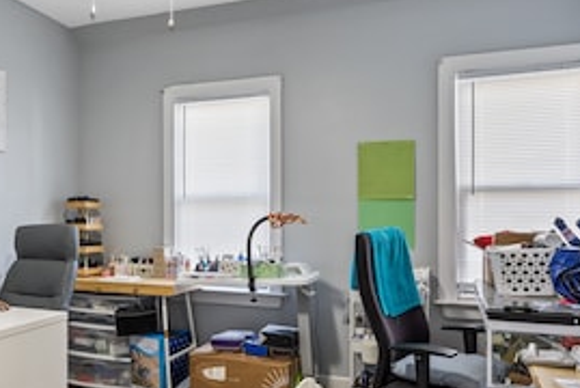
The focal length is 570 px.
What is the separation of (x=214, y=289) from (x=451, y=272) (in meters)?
1.53

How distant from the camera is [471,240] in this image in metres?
3.63

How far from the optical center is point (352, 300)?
3534 mm

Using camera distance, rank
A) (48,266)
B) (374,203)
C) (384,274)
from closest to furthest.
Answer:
(384,274) < (48,266) < (374,203)

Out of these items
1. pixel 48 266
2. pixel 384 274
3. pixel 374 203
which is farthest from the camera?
pixel 374 203

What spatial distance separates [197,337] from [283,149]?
1.47 m

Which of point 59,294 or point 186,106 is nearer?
point 59,294

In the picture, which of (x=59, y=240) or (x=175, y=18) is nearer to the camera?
(x=59, y=240)

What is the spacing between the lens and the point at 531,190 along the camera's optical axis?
3.63m

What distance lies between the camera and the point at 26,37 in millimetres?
3835

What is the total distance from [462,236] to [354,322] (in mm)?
846

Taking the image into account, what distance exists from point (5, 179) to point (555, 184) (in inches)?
133

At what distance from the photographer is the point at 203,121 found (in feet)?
13.7

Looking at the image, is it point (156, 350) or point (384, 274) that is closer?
point (384, 274)

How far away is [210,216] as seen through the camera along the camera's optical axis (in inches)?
163

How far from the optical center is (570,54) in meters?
3.56

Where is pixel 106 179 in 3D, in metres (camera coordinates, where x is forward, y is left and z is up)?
(4.32, 1.44, 0.10)

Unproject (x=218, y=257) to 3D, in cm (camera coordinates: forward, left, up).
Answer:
(403, 53, -46)

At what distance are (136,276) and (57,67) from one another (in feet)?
5.57

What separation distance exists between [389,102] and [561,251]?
1413 millimetres

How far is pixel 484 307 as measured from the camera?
272 centimetres

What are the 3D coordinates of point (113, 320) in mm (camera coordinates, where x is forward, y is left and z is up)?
(3670, 1200, -851)

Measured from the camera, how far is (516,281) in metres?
2.94
